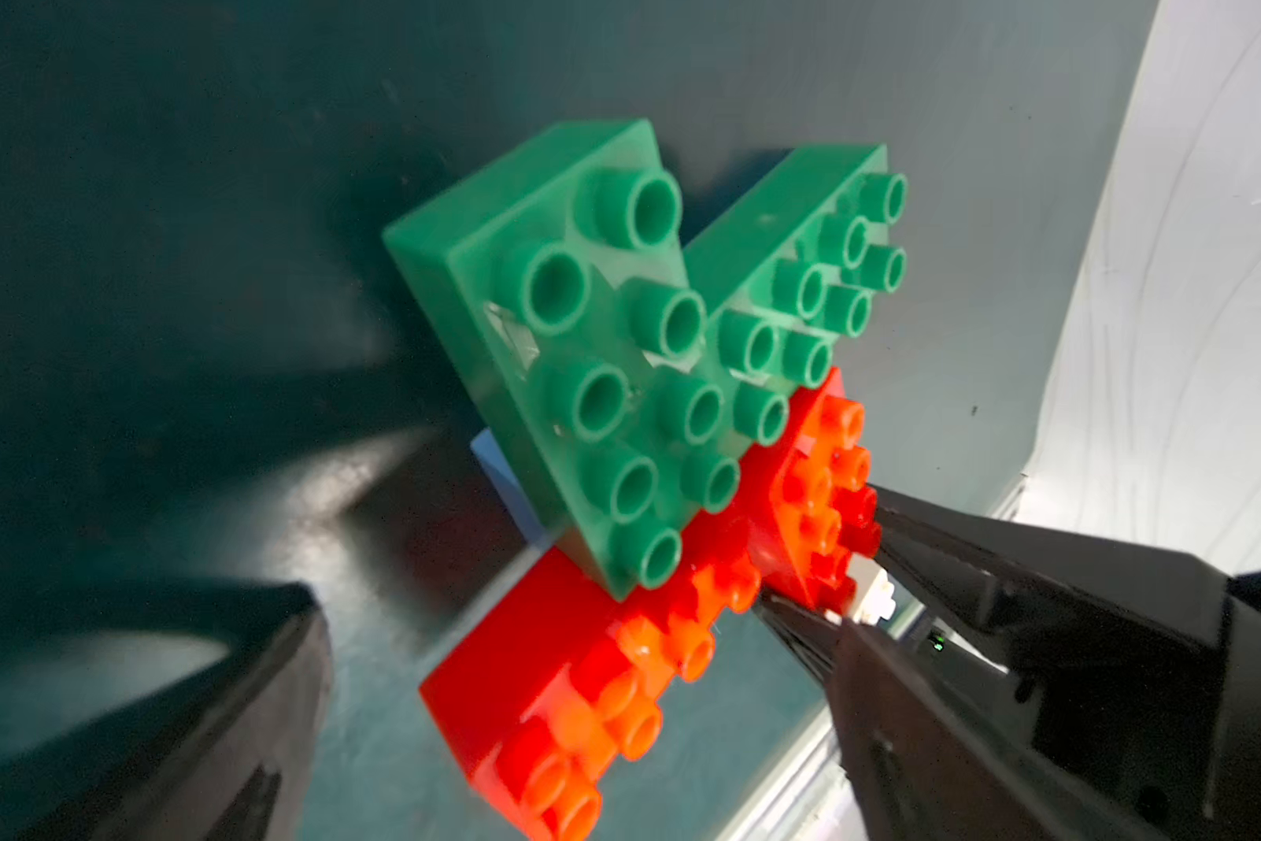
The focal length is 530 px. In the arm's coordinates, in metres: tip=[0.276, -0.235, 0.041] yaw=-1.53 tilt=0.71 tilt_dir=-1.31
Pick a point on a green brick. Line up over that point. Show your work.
Green brick: pixel (577, 264)
Going straight down, the gripper lands at: (585, 656)
Error right in the picture: about -0.006 m
Error up in the picture: about 0.067 m
Picture right, in the arm's axes = (cos(yaw), sin(yaw)) = (cos(-1.53), sin(-1.53)) = (0.041, -0.999)
Picture up, in the arm's axes = (-sin(yaw), cos(yaw)) = (0.999, 0.041)
Move = error right * picture right + error up * picture up = -0.006 * (0.041, -0.999) + 0.067 * (0.999, 0.041) = (0.067, 0.009) m
New position = tip + move = (0.276, -0.235) + (0.067, 0.009) = (0.343, -0.226) m
Length of the move = sqrt(0.067^2 + 0.009^2) = 0.068 m
Lined up to begin with (within 0.02 m)? 0.068 >= 0.02, so no
